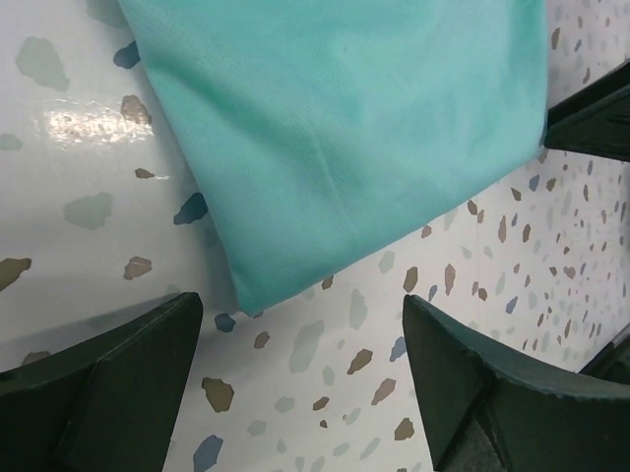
How far are the tips of the gripper jaws from the tee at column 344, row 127? A rough figure will do. 7 cm
